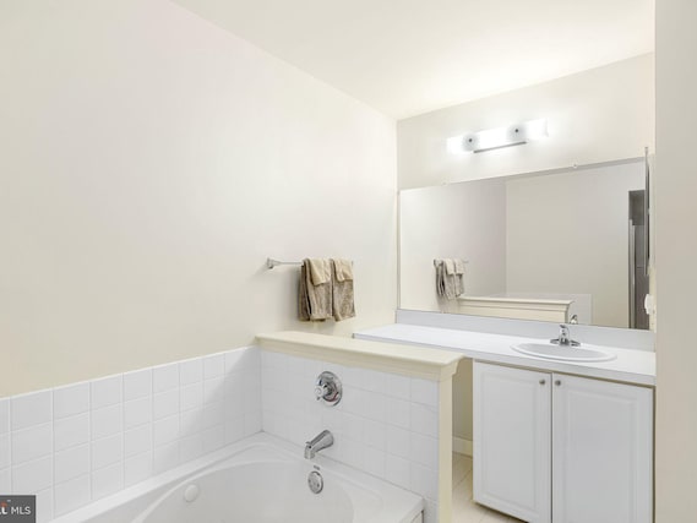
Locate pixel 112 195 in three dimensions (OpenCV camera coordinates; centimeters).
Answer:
(-90, -25, 154)

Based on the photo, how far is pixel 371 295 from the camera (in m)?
2.95

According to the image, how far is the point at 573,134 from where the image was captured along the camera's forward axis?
249 cm

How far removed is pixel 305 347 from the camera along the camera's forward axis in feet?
6.11

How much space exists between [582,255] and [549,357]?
746 mm

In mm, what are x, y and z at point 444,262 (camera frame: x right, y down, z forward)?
(708, 9, 3014)

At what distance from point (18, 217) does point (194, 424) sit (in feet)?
3.51

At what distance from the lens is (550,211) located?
2.61 m

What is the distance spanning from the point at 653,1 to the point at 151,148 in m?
2.24

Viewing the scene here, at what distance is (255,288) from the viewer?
2091 millimetres

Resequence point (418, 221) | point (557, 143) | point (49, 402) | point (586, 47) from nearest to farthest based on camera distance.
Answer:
point (49, 402)
point (586, 47)
point (557, 143)
point (418, 221)

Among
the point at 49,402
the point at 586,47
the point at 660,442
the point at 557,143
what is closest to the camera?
the point at 49,402

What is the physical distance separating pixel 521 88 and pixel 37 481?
314 cm

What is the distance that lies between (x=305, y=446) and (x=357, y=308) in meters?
1.15

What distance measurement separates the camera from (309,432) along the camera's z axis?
1857mm

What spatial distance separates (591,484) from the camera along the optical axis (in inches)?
74.7

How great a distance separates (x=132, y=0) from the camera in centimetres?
160

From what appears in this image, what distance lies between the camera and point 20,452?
1305 mm

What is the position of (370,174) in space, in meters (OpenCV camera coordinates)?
(0.16, -0.63, 2.94)

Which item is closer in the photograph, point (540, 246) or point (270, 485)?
point (270, 485)

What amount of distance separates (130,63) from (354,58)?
3.81ft

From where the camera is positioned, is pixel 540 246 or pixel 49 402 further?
pixel 540 246

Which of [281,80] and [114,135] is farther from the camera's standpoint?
[281,80]
